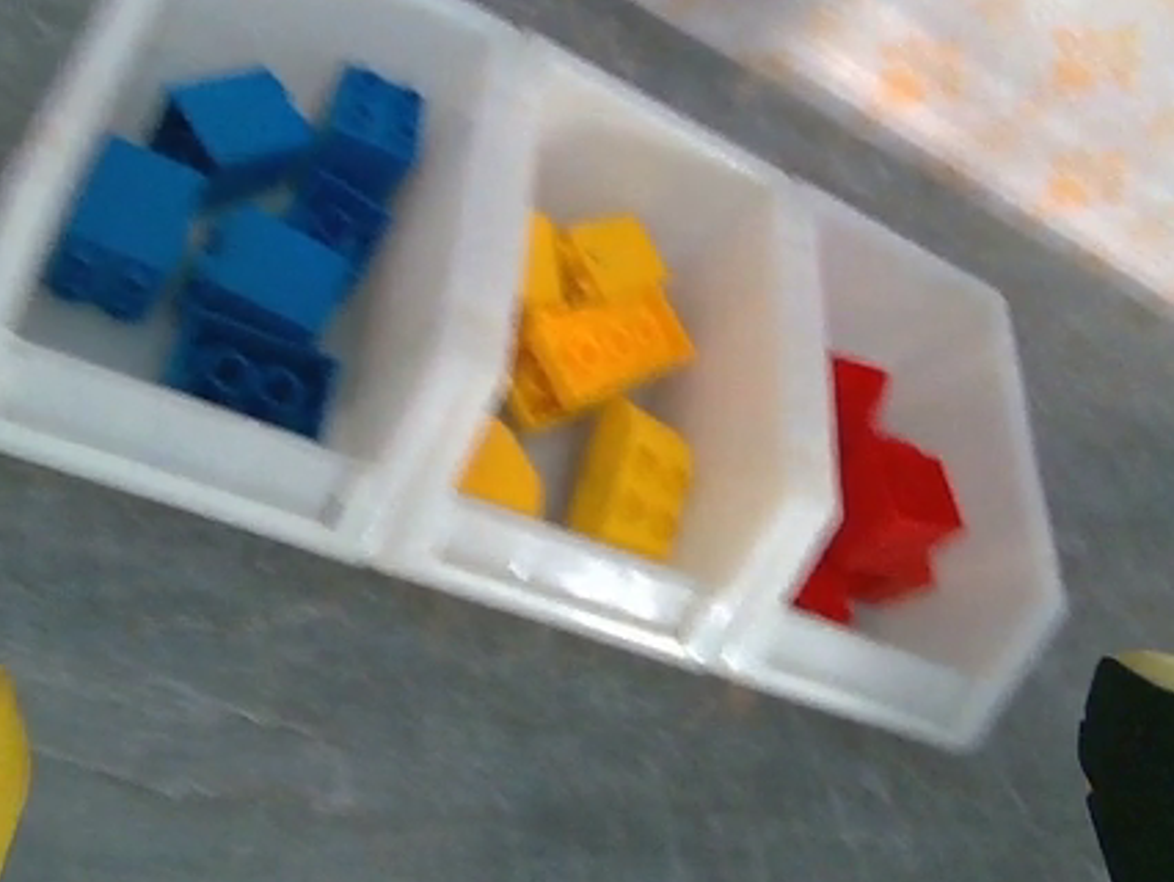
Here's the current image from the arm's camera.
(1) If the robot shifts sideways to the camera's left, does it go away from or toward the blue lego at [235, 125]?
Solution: toward
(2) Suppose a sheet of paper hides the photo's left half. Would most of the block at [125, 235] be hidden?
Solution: yes
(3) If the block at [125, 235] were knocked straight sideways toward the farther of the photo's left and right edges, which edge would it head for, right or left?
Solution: right
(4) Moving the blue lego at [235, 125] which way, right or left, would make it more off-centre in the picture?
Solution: left
